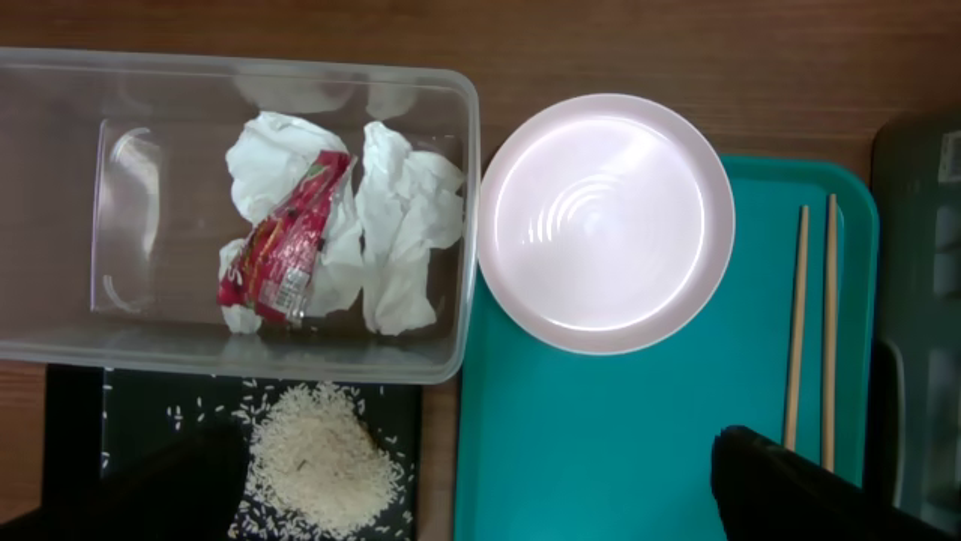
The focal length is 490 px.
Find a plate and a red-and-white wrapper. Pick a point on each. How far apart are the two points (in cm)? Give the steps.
Plate: at (604, 223), depth ≈ 37.2 cm
Red-and-white wrapper: at (278, 247), depth ≈ 33.9 cm
Difference across the image ≈ 23.5 cm
Depth difference = 37.2 − 33.9 = 3.3 cm
Straight-line distance = √(difference across the image² + depth difference²) = √(23.5² + 3.3²) = 23.7 cm
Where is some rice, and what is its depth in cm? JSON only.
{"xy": [322, 474], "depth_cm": 37.6}
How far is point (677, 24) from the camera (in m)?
0.381
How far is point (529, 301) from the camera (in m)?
0.370
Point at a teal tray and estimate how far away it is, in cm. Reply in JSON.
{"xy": [602, 436], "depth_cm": 38.0}
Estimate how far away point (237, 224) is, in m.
0.386
